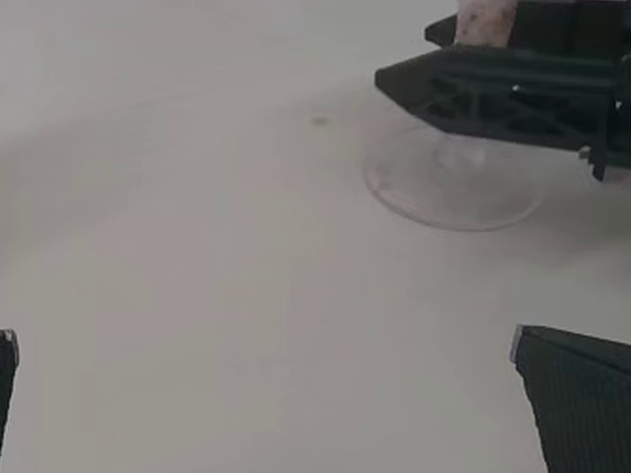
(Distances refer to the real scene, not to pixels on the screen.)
How far is the spot at (454, 159) located from the spot at (430, 291)? 3.0 in
i need the depth for the spot at (454, 159) 11.8 in
What's the depth of the spot at (579, 255) in this frame? 10.2 in
What distance separates the spot at (381, 164) from the camera? 11.6 in
